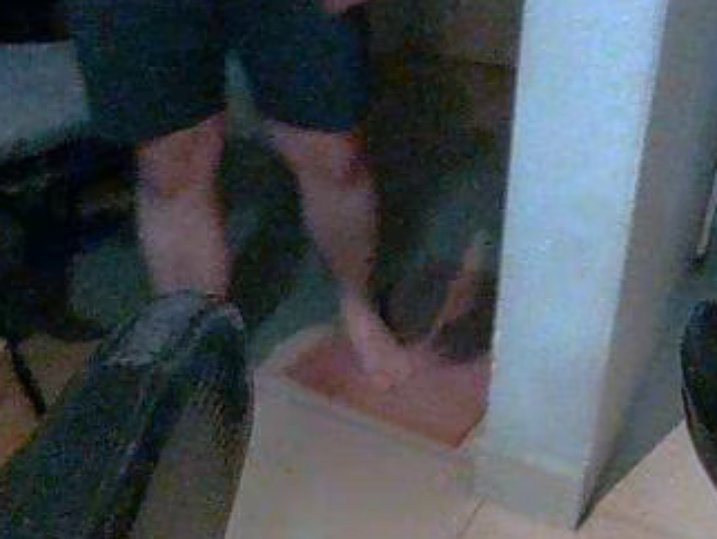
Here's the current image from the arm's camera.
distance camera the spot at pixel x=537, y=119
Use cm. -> Its depth is about 95.0cm.
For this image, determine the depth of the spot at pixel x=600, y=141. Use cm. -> That's 92.4cm.
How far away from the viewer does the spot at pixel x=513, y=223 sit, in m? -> 1.019m or so.
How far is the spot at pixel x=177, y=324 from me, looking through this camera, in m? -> The camera is 0.087m from the spot at pixel x=177, y=324.
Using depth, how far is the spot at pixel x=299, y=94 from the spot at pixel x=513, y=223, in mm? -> About 293mm.
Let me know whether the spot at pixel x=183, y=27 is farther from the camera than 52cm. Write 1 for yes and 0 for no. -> 1
